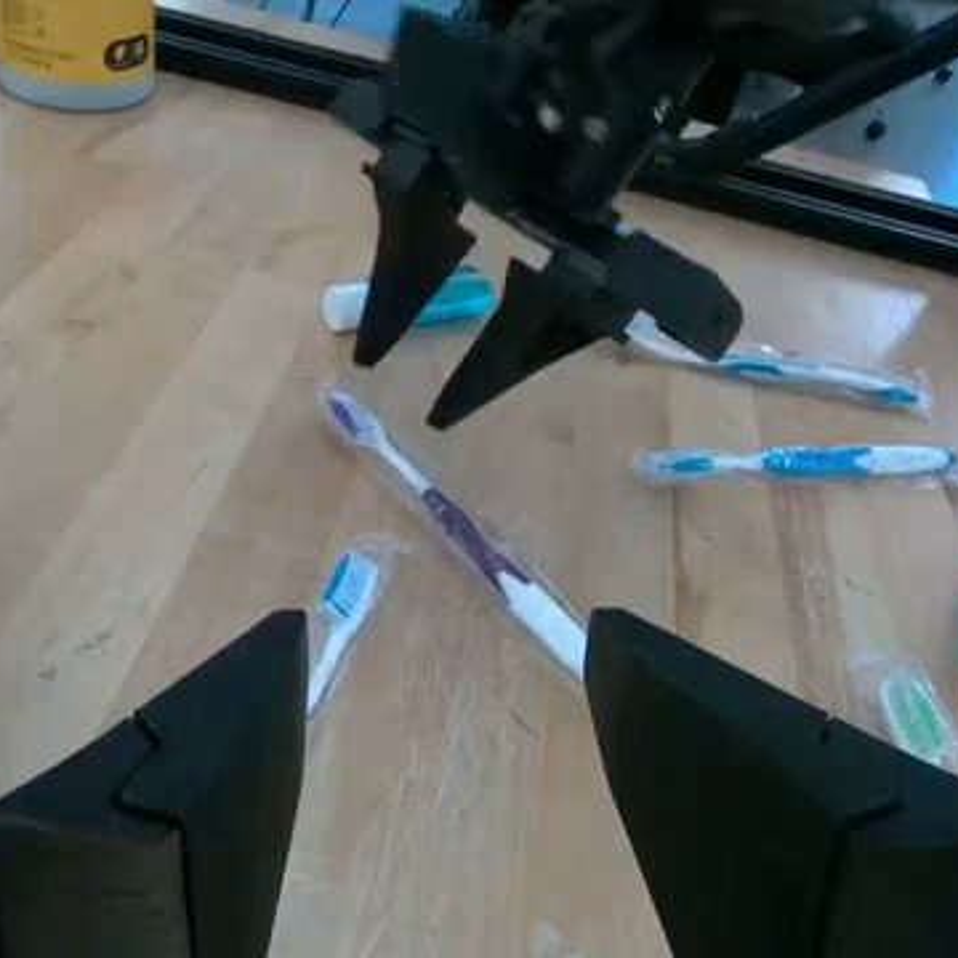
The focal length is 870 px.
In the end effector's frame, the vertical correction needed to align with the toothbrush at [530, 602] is 3.9 inches down.
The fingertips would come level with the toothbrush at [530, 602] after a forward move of 7.8 inches.
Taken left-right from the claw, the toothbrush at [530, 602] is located 2.1 inches to the right.
